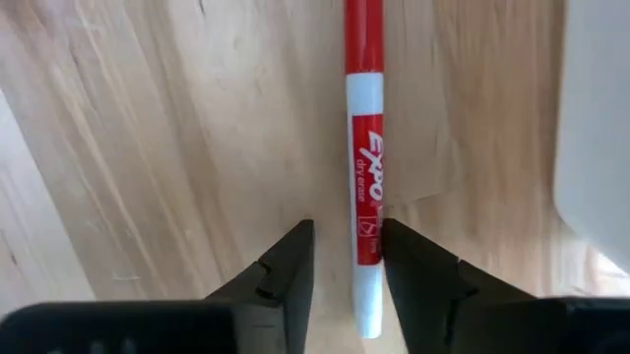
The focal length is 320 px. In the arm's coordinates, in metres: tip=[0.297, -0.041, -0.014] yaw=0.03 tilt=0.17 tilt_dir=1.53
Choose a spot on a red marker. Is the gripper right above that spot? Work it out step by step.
Red marker: pixel (364, 147)
Where the gripper would land: (351, 231)
Error right in the image ≈ 0.002 m
Error up in the image ≈ 0.030 m
Image right, in the arm's axes = (cos(yaw), sin(yaw)) = (cos(0.03), sin(0.03)) = (1.000, 0.030)
Image up, in the arm's axes = (-sin(yaw), cos(yaw)) = (-0.030, 1.000)
Move = error right × image right + error up × image up = 0.002 × (1.000, 0.030) + 0.030 × (-0.030, 1.000) = (0.001, 0.030) m
Target = tip + move = (0.297, -0.041) + (0.001, 0.030) = (0.298, -0.011) m
Distance to move = √(0.001² + 0.030²) = 0.030 m
Lined up (within 0.02 m)? 0.030 ≥ 0.02, so no
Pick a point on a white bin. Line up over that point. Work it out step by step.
White bin: pixel (596, 128)
Where the gripper would land: (351, 231)
Error right in the image ≈ 0.065 m
Error up in the image ≈ 0.036 m
Image right, in the arm's axes = (cos(yaw), sin(yaw)) = (cos(0.03), sin(0.03)) = (1.000, 0.030)
Image up, in the arm's axes = (-sin(yaw), cos(yaw)) = (-0.030, 1.000)
Move = error right × image right + error up × image up = 0.065 × (1.000, 0.030) + 0.036 × (-0.030, 1.000) = (0.064, 0.038) m
Target = tip + move = (0.297, -0.041) + (0.064, 0.038) = (0.361, -0.003) m
Distance to move = √(0.064² + 0.038²) = 0.074 m
Lined up to begin with (within 0.02 m)? 0.074 ≥ 0.02, so no
